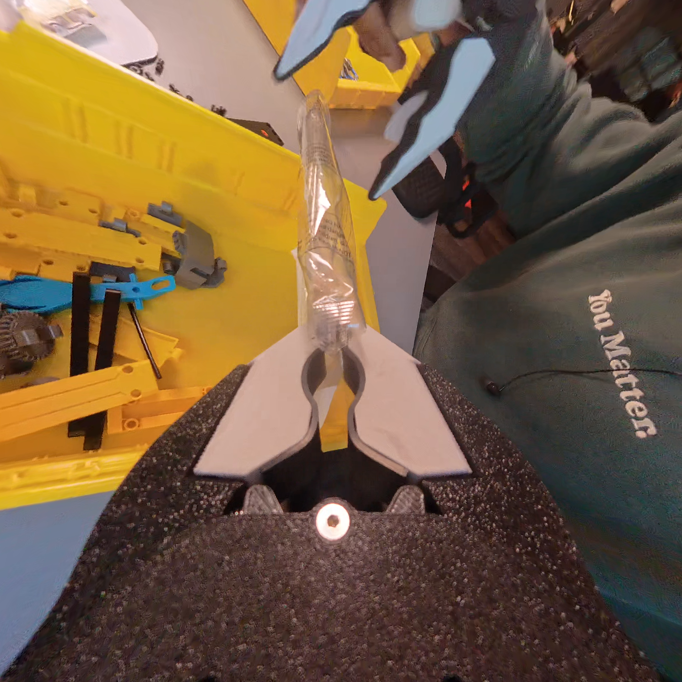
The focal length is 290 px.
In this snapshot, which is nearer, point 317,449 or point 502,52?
point 317,449

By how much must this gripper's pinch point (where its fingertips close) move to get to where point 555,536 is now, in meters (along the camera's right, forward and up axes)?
(0.040, -0.099, -0.051)

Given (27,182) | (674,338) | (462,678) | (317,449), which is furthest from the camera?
(674,338)

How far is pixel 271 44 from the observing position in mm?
415

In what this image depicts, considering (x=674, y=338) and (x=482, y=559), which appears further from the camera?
(x=674, y=338)

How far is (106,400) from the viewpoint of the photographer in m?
0.174

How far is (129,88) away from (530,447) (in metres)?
0.397

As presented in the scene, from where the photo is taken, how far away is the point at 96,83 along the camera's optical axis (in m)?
0.158

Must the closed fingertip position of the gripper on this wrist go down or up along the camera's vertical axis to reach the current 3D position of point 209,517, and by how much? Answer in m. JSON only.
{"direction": "down", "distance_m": 0.049}

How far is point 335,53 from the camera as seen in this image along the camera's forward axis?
366mm

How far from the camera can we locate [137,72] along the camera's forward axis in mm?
272

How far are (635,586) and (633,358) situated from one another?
16.9 cm

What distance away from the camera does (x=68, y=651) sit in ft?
0.130

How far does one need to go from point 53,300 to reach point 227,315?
0.354ft

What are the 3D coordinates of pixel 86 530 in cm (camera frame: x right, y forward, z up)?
(-14.8, 16.7, -11.0)

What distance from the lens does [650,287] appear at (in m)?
0.256

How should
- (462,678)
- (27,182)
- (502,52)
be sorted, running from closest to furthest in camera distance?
(462,678)
(502,52)
(27,182)

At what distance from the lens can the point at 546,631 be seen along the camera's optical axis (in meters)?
0.040

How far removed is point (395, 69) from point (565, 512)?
14.93 inches

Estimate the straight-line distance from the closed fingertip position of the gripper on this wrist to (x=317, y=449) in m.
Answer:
0.090

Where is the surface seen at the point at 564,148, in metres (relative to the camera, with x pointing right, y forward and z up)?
(0.287, 0.368, 0.247)

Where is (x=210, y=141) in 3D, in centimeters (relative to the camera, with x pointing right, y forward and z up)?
(-8.9, 19.6, 13.7)

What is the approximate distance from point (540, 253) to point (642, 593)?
0.347 metres

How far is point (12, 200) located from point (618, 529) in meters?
0.482

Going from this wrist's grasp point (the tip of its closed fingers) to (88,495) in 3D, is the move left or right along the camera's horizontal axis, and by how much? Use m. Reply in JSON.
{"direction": "left", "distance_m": 0.151}

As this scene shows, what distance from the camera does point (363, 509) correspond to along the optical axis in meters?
0.257
